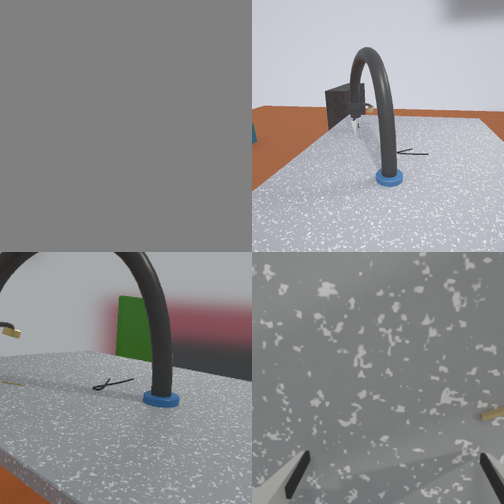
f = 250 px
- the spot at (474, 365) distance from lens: 5 inches
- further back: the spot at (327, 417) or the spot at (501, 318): the spot at (327, 417)
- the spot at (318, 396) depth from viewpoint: 5 inches
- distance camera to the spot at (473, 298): 4 inches
